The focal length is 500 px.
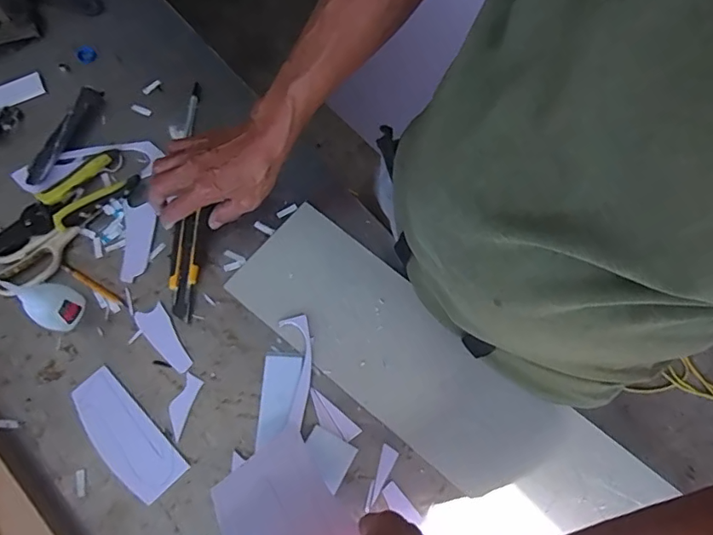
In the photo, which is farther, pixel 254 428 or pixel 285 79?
pixel 254 428

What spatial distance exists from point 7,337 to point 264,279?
0.275 meters

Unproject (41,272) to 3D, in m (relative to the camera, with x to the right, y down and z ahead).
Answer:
(-0.345, 0.005, 0.554)

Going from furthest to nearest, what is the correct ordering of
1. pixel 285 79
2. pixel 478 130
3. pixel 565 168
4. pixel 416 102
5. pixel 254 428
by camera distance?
pixel 416 102 > pixel 254 428 > pixel 285 79 > pixel 478 130 > pixel 565 168

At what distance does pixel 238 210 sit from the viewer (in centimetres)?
53.4

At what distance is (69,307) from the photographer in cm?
53.0

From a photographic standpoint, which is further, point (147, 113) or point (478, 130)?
point (147, 113)

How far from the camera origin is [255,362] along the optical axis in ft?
1.753

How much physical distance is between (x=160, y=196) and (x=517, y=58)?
385 mm

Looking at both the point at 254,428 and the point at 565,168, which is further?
the point at 254,428

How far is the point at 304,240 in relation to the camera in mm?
576

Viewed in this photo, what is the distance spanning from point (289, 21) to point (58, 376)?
1598 mm

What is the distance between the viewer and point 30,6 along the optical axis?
668 mm

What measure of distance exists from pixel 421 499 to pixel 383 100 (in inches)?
33.11

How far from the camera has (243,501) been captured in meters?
0.449

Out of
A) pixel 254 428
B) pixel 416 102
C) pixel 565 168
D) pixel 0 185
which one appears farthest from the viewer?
pixel 416 102

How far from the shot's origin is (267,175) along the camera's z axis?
0.497 m

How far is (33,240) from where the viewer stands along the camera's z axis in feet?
1.834

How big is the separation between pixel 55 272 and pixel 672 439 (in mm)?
1413

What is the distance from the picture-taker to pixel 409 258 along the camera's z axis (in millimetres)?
502

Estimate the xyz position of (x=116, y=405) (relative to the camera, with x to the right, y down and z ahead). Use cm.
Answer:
(-24.6, 14.2, 51.7)

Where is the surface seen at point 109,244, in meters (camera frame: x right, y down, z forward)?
(-0.281, -0.027, 0.573)

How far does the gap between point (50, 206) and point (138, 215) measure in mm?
94
